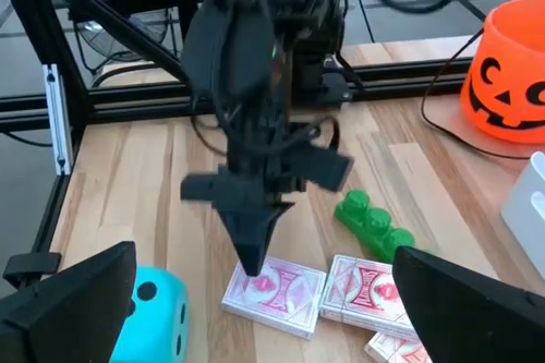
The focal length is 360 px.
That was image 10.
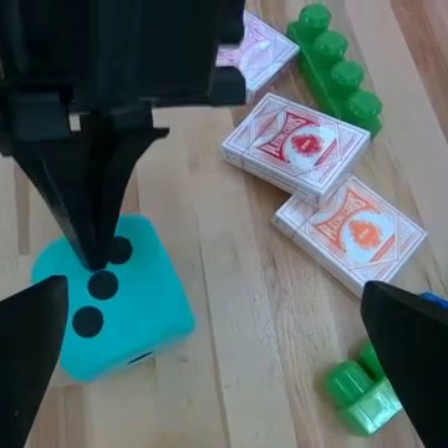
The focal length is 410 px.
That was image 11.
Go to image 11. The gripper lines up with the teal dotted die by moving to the left.
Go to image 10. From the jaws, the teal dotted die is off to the left as seen in the photo.
